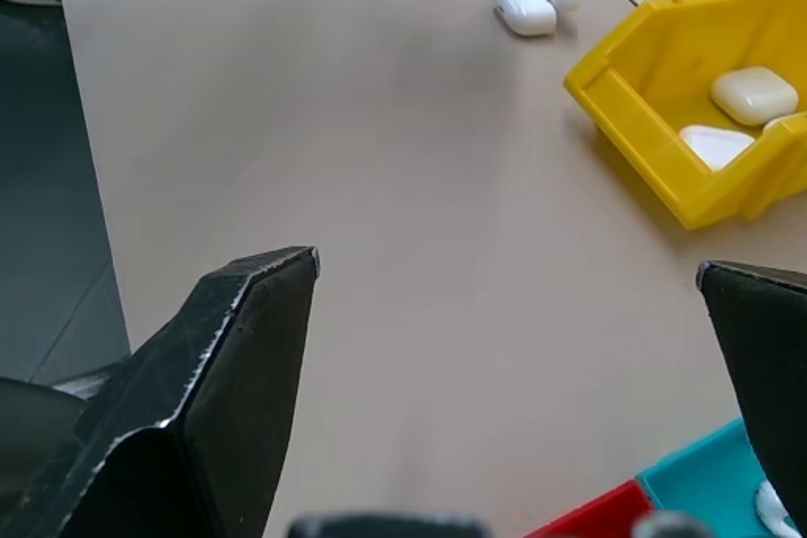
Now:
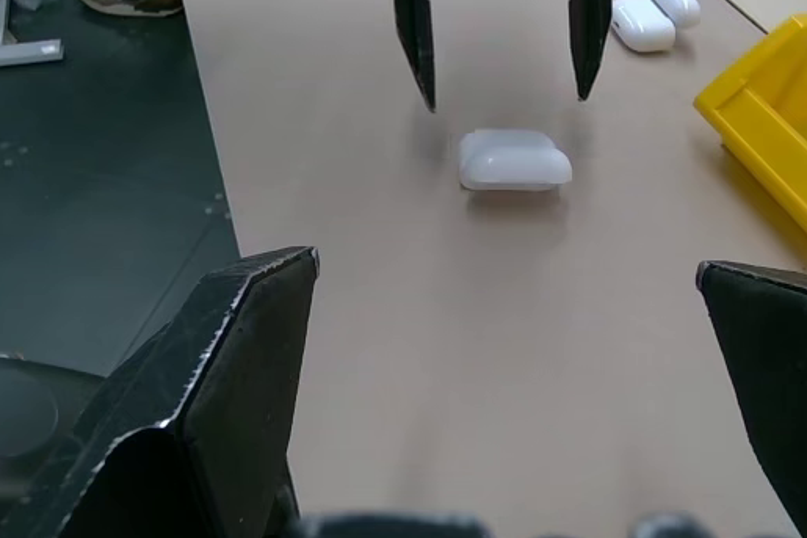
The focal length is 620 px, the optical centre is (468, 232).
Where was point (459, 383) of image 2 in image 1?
[326, 355]
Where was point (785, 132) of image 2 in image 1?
[642, 109]
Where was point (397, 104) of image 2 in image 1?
[280, 91]
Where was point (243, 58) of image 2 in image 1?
[126, 49]
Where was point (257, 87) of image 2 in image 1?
[139, 77]
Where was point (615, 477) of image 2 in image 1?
[469, 434]
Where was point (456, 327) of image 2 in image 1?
[326, 303]
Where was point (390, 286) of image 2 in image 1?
hidden
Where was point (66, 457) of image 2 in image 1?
on the gripper
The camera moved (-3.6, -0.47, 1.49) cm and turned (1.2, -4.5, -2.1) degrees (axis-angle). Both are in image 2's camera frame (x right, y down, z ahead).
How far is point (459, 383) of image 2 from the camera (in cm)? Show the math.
Match in image 1: (326, 355)
Lens distortion: small
With the camera's turn undone = (326, 355) rotated by (-1.2, 4.5, 2.1) degrees = (371, 362)
Shift in x = 371 - 459 = -88 px
Pixels from centre = 371 - 468 = -97 px
Depth = (focal length × move right - pixels from centre × move ahead) / shift = (620 × (-3.6) - (-97) × 1.49) / (-88) = (-2232 - (-144.53)) / (-88) = -2087.47 / (-88) = 23.7 cm
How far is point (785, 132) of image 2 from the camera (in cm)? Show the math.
Match in image 1: (642, 109)
Lens distortion: small
With the camera's turn undone = (642, 109) rotated by (-1.2, 4.5, 2.1) degrees = (699, 127)
Shift in x = 699 - 785 = -86 px
Pixels from centre = 699 - 468 = 231 px
Depth = (focal length × move right - pixels from centre × move ahead) / shift = (620 × (-3.6) - 231 × 1.49) / (-86) = (-2232 - 344.19) / (-86) = -2576.19 / (-86) = 30.0 cm
